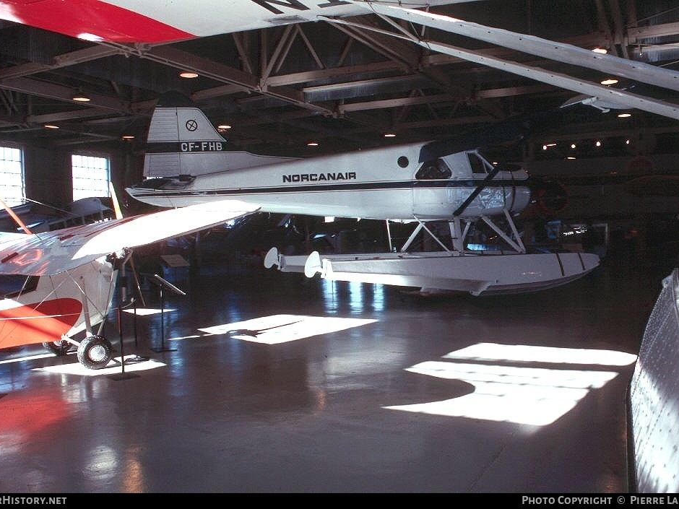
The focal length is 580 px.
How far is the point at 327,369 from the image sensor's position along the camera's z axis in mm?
6558

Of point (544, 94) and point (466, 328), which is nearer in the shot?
point (466, 328)

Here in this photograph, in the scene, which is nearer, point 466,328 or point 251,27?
point 251,27

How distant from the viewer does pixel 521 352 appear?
7196 mm

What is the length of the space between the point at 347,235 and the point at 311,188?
11342 millimetres

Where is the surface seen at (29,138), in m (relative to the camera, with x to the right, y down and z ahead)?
(-11.96, -4.50, 22.48)

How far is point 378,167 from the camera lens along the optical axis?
440 inches

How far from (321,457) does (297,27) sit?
9.31 meters

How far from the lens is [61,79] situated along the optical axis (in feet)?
48.2

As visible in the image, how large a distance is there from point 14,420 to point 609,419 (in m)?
4.97

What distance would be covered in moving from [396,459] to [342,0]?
389cm

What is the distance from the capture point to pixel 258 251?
2292 cm

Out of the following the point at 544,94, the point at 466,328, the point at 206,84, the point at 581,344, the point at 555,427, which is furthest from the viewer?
the point at 544,94

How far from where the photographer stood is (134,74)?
12421 millimetres

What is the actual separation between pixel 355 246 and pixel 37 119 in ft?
38.1

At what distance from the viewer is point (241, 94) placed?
1572cm

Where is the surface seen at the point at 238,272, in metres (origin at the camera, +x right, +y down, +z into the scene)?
(-3.85, 0.69, 21.95)

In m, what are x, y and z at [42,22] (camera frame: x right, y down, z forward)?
(-2.84, -2.22, 5.57)

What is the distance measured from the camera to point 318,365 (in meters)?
6.75

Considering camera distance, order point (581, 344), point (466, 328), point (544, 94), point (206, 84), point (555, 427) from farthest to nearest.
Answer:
point (544, 94) > point (206, 84) > point (466, 328) > point (581, 344) > point (555, 427)

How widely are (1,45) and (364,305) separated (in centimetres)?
831

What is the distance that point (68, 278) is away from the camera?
6.83 meters

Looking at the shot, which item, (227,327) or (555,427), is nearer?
(555,427)
